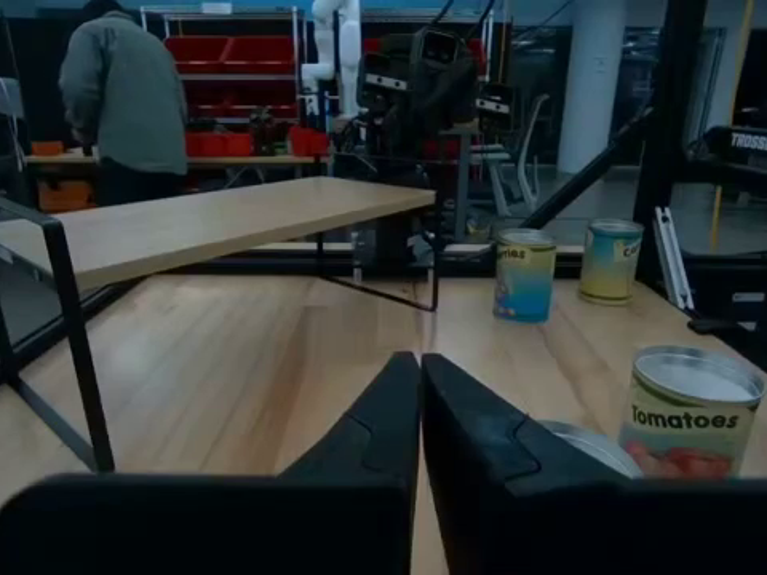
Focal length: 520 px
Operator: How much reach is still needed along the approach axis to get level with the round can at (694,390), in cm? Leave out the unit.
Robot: 16.1
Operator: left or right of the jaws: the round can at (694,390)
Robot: right
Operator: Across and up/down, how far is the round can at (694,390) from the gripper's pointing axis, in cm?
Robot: right by 16.9 / down by 9.7
